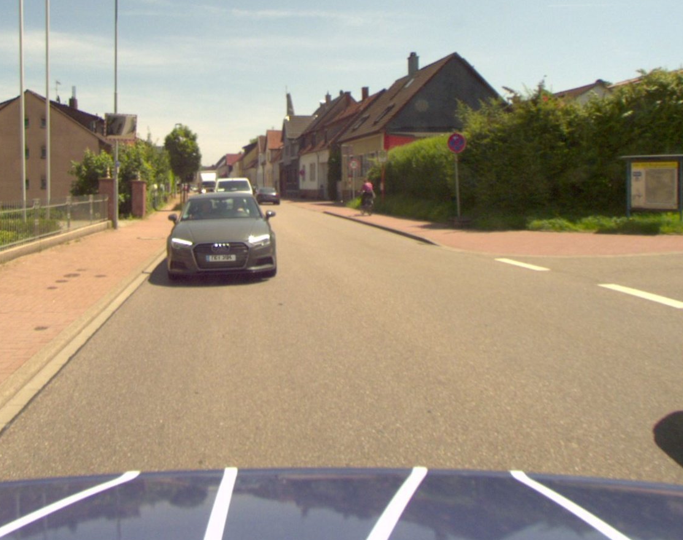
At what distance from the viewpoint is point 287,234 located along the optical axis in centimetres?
1801

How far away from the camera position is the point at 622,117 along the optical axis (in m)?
16.3

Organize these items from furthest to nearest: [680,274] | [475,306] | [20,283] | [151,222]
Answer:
1. [151,222]
2. [680,274]
3. [20,283]
4. [475,306]

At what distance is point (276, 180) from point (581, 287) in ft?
220

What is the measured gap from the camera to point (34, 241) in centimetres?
1256

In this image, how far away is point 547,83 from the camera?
17013 millimetres

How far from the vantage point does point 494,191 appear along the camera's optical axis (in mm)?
18010

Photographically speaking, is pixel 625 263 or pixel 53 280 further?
pixel 625 263

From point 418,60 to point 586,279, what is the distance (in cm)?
3383

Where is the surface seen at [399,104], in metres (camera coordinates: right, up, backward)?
(3.64, 10.73, -36.43)

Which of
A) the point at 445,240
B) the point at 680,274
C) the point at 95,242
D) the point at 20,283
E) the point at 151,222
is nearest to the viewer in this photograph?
the point at 20,283

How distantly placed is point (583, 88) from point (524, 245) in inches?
1765

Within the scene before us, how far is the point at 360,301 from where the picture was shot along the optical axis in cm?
793

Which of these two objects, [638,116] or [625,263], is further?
[638,116]

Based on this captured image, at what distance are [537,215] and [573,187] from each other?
1223 millimetres

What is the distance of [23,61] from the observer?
12.6 meters

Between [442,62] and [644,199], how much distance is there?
79.4 ft

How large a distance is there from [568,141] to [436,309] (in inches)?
445

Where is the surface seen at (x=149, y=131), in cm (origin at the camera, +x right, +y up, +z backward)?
(-1248, 896, -3405)

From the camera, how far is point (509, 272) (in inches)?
432

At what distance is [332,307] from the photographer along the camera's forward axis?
25.1ft

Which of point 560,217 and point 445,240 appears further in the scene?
point 560,217

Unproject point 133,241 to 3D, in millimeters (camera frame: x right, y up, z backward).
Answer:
(-5987, 799, -15339)
